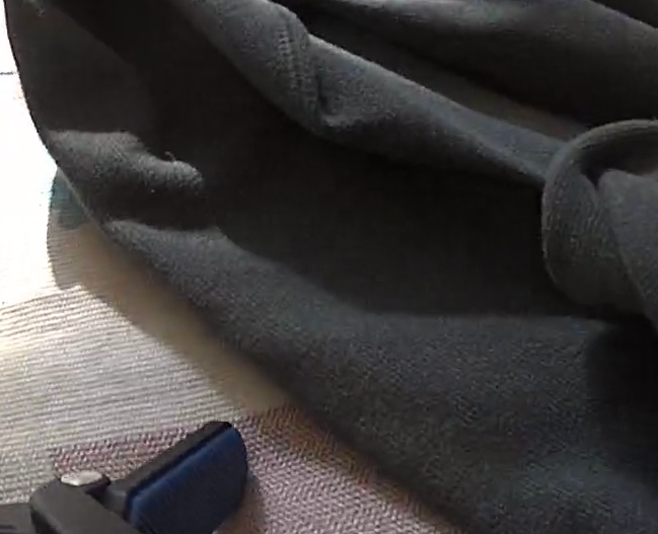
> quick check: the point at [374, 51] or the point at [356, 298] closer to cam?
the point at [356, 298]
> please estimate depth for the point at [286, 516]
around 14.5 cm
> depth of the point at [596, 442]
around 14.5 cm
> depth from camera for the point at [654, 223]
around 12.5 cm
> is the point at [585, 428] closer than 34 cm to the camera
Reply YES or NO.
YES
